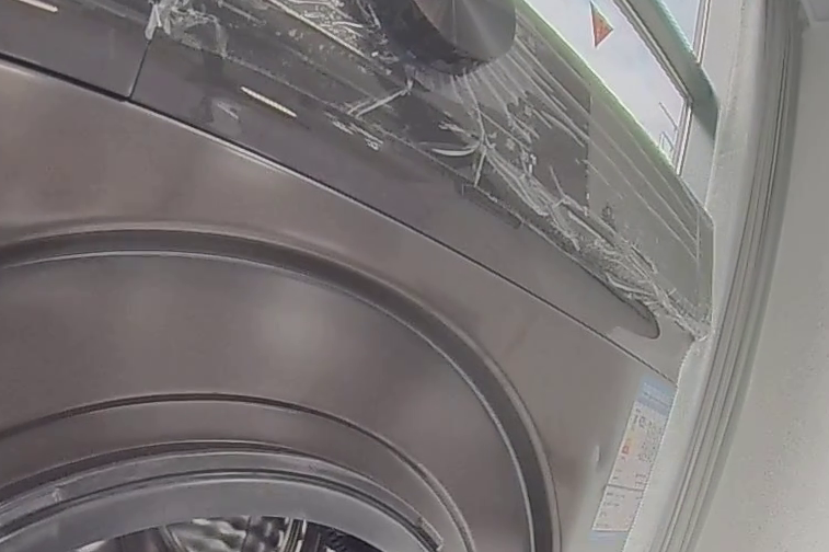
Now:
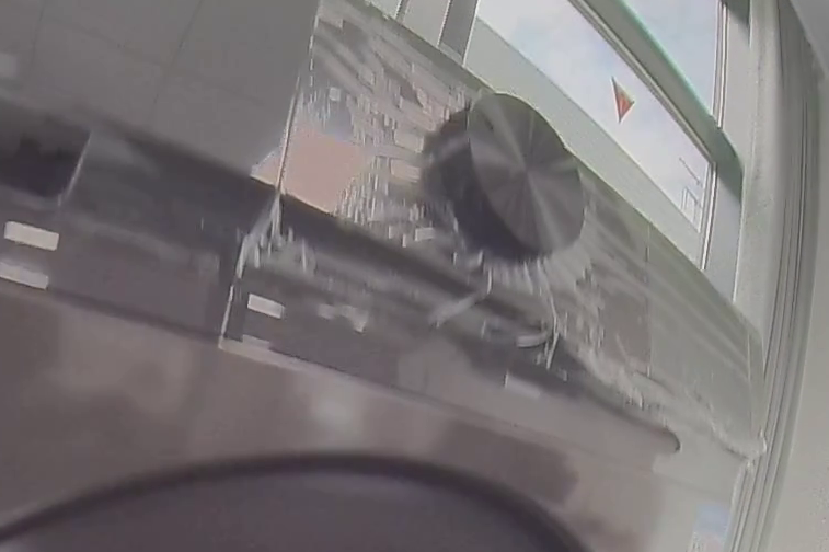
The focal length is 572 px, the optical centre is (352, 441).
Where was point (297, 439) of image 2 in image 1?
[204, 216]
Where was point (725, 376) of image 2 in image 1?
[670, 247]
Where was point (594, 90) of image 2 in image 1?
[573, 19]
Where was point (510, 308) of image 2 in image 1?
[434, 113]
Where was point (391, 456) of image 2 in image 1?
[305, 248]
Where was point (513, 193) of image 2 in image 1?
[440, 0]
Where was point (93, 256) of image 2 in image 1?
[2, 9]
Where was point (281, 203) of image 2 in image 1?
out of view
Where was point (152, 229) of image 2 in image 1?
out of view
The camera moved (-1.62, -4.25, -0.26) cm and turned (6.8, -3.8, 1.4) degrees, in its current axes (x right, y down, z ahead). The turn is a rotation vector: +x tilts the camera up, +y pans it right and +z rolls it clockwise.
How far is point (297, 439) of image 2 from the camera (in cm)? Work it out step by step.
Same point in image 1: (204, 216)
Lens distortion: too large to triangulate
Depth ~ 15.9 cm
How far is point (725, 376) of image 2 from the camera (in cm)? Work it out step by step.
Same point in image 1: (670, 247)
Lens distortion: too large to triangulate
Depth ~ 28.8 cm
